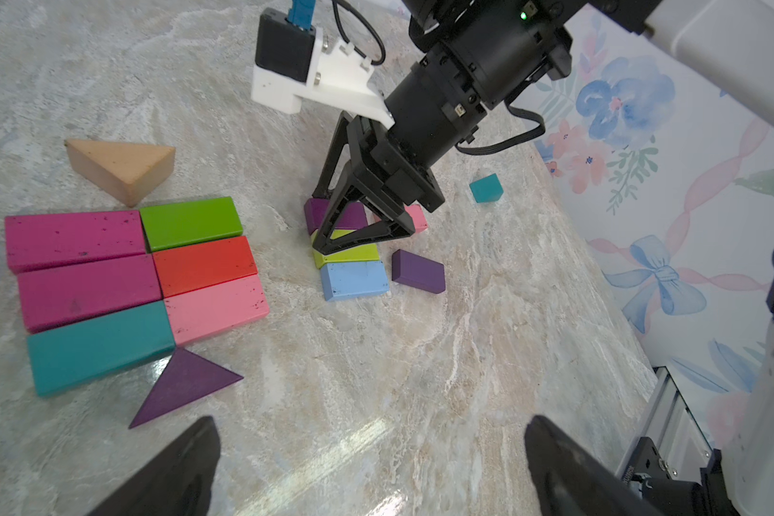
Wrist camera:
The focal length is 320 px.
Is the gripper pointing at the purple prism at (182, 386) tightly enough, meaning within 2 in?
No
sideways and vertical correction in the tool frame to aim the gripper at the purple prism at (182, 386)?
4.1 in left, 2.2 in down
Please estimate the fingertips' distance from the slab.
Roughly 7.3 in
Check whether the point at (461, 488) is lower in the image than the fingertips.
Yes
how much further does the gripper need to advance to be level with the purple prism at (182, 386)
Roughly 2.5 in
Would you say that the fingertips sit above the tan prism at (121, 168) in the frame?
No
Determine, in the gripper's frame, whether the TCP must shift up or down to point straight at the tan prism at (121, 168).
Up
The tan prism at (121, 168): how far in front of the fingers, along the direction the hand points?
Roughly 5.4 in
